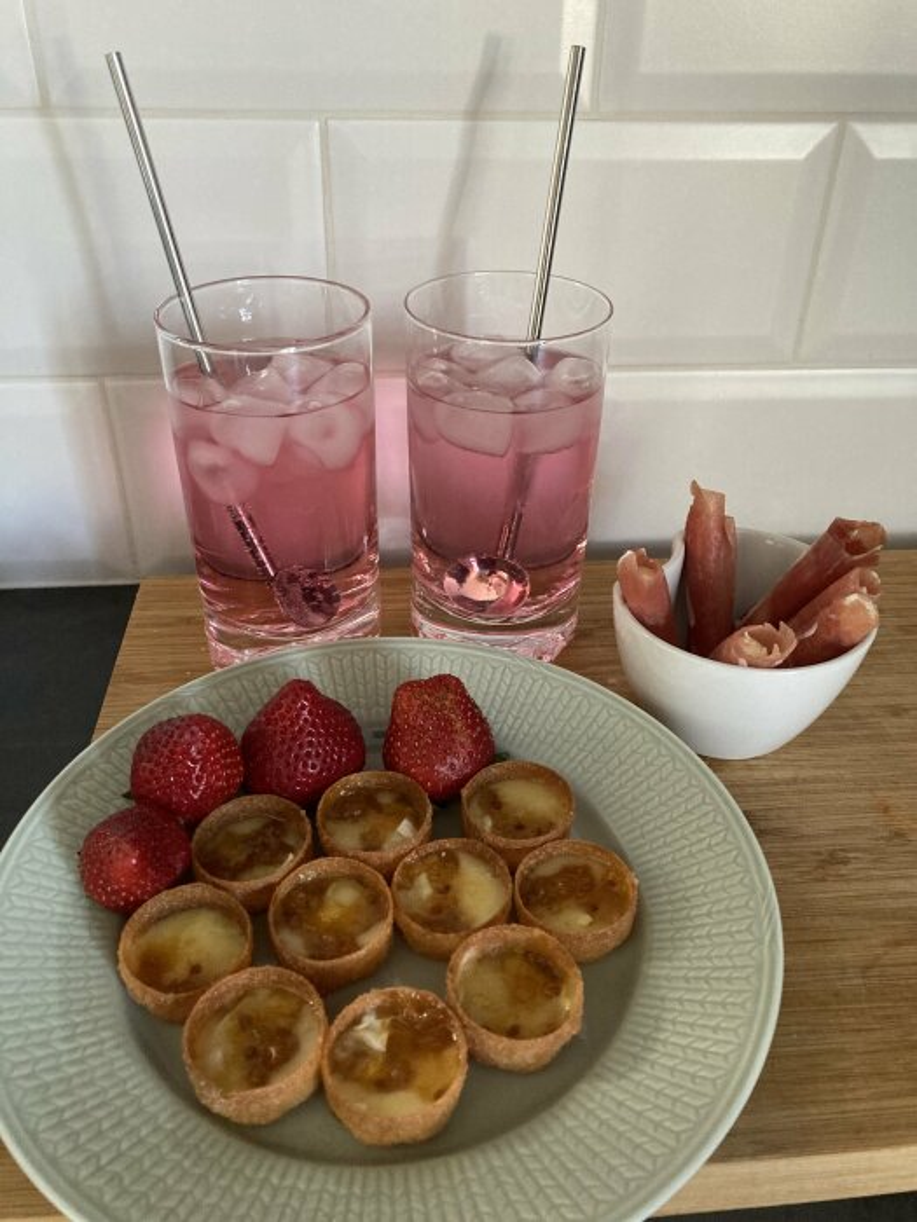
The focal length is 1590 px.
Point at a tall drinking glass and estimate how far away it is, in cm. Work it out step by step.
Position in the image: (503, 454)
Opposite edges: (496, 643), (507, 273)
Size in the image = sqrt((507 - 496)^2 + (643 - 273)^2) = 370 px
Actual size: about 13.4 cm
Distance = focal length * actual size / size in the image = 1590 * 13.4 / 370 = 57.6 cm
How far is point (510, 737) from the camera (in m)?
0.557
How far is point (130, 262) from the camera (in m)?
0.586
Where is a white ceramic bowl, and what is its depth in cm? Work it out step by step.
Position in the image: (720, 685)
Opposite edges: (615, 632), (832, 699)
Size in the image = sqrt((832 - 615)^2 + (699 - 632)^2) = 227 px
Actual size: about 7.7 cm
Distance = focal length * actual size / size in the image = 1590 * 7.7 / 227 = 53.9 cm
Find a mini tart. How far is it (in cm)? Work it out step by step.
Position in the image: (255, 1044)
Opposite edges: (224, 1114), (289, 971)
Size in the image = sqrt((289 - 224)^2 + (1114 - 971)^2) = 157 px
Actual size: about 4.6 cm
Distance = focal length * actual size / size in the image = 1590 * 4.6 / 157 = 46.6 cm
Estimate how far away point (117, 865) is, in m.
0.487
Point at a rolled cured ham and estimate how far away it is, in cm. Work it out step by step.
Position in the image: (710, 569)
Opposite edges: (708, 653), (710, 489)
Size in the image = sqrt((710 - 708)^2 + (653 - 489)^2) = 164 px
Actual size: about 5.8 cm
Distance = focal length * actual size / size in the image = 1590 * 5.8 / 164 = 56.2 cm
